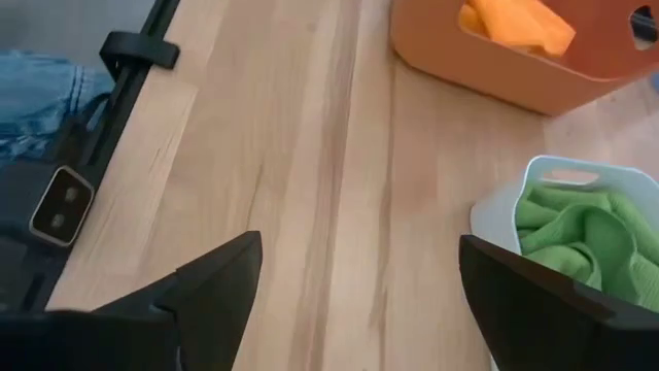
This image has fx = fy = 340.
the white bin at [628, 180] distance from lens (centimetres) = 28.0
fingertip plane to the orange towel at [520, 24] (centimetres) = 28.2
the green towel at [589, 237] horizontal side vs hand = right
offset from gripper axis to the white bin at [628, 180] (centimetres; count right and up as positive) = (24.0, -3.8)
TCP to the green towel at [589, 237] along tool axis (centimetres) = 12.1
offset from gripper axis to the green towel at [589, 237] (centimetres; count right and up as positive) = (18.0, -6.6)
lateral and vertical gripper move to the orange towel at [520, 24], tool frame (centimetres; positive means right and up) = (18.3, 9.3)
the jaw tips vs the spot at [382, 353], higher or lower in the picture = higher
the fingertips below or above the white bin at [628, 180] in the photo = below
